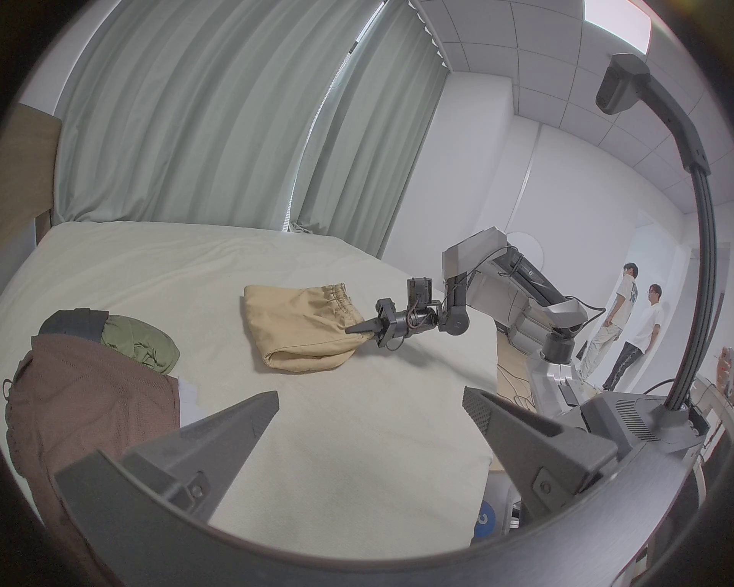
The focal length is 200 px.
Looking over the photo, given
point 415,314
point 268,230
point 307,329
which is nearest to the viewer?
point 307,329

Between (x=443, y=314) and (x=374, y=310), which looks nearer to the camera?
(x=443, y=314)

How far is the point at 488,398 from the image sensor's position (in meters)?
0.075

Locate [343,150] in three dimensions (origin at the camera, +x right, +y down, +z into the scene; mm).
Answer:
(-175, -1092, 1307)

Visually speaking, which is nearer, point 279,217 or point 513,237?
point 279,217

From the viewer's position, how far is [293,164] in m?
1.124

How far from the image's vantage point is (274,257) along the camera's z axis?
77.7 centimetres

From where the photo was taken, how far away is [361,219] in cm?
189.7

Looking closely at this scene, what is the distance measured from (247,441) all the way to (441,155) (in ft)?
8.595

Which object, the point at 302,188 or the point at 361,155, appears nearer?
the point at 302,188

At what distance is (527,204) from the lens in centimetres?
198.5

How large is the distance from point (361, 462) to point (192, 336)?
34.4 cm

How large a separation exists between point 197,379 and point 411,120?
2.450 m

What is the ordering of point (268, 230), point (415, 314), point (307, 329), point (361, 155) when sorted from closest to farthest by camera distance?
point (307, 329) < point (415, 314) < point (268, 230) < point (361, 155)

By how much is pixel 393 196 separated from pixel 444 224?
656 mm

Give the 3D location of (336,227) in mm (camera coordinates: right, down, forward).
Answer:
(-283, -626, 1796)

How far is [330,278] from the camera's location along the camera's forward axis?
2.553ft

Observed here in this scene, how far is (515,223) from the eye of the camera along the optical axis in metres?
2.110

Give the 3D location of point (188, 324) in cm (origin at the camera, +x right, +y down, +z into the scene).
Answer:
(-33.7, 5.8, 29.4)

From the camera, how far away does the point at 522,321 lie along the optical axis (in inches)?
75.32

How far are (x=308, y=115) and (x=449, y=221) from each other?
1718 mm

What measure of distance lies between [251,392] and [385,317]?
10.96 inches

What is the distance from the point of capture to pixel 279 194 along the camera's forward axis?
3.851 ft
